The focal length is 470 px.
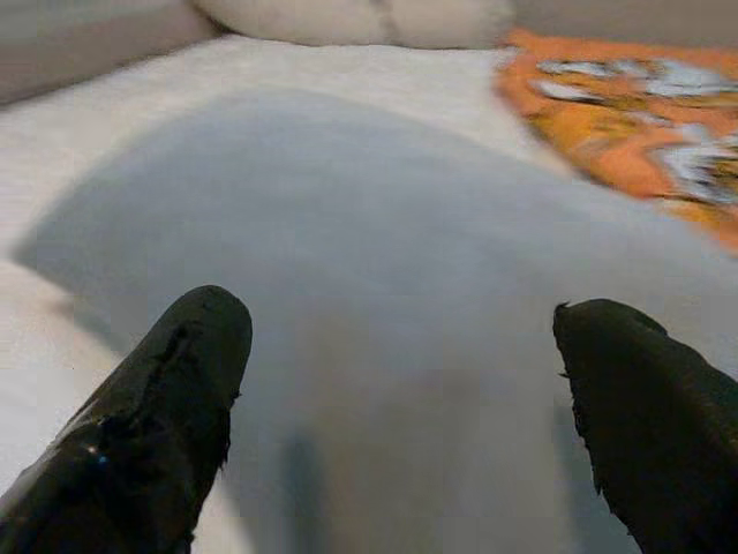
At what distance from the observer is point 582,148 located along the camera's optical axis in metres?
0.502

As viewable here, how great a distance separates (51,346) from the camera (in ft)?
1.038

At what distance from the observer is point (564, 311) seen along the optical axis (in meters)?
0.106

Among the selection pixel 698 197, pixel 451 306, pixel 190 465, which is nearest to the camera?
pixel 190 465

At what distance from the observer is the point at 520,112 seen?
656 millimetres

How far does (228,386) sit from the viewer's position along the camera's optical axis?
8.5 centimetres

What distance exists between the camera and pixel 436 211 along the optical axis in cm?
18.4

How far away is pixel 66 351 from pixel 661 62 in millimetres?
1001

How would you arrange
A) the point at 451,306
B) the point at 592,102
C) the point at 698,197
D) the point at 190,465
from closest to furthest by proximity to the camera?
the point at 190,465 < the point at 451,306 < the point at 698,197 < the point at 592,102

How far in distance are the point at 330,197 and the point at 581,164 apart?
0.386m

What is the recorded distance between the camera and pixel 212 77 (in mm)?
846

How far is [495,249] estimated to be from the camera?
0.164 metres

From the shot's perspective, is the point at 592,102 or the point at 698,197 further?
the point at 592,102

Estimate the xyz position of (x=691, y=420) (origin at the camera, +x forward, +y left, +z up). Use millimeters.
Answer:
(66, -45, -21)

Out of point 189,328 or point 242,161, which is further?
point 242,161

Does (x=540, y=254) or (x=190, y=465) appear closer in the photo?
(x=190, y=465)

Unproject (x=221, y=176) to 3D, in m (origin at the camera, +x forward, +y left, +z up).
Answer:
(0.222, 0.071, 0.046)

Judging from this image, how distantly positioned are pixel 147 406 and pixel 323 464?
2.76 inches

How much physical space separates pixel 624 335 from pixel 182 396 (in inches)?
2.97

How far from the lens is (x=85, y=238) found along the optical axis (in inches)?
9.40

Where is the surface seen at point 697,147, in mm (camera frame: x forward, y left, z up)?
(486, -341, 131)

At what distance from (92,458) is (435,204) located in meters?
0.153

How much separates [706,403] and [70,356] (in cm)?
34.9
